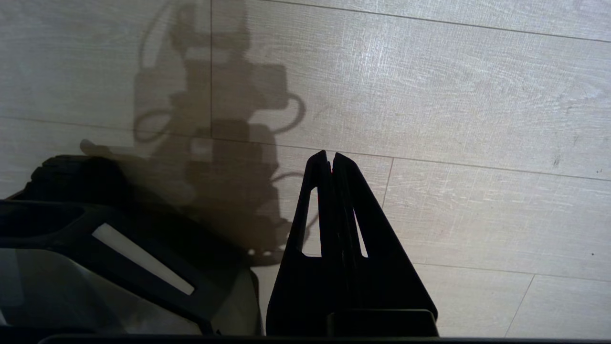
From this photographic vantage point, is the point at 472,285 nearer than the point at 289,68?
No

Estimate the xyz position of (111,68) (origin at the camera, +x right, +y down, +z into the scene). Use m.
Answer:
(-0.278, -0.147, 0.433)

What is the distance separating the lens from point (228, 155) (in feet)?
1.586

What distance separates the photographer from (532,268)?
565mm

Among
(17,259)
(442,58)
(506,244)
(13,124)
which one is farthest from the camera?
(506,244)

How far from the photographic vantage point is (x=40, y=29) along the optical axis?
41.3 cm

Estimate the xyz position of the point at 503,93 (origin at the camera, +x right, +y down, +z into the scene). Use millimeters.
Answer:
(284, -114, 441)

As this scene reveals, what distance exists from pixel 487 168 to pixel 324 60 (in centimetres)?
30.8

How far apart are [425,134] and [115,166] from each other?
48.1 centimetres

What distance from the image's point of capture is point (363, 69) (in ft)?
1.411

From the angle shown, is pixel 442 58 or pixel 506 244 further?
pixel 506 244

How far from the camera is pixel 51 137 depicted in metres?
0.473

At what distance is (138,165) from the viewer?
49.2 cm

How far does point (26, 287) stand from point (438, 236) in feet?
1.806

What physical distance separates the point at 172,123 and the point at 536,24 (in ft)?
1.732

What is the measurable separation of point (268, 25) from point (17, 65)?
0.360 m

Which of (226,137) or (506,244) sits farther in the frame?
(506,244)

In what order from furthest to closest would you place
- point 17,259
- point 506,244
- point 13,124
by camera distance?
point 506,244 > point 13,124 > point 17,259

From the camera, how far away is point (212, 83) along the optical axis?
0.441 metres

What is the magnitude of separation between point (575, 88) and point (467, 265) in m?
0.329

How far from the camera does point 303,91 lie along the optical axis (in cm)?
44.3

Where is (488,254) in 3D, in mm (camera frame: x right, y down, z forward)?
(328, 149, 552)

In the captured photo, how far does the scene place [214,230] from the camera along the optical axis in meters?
0.537
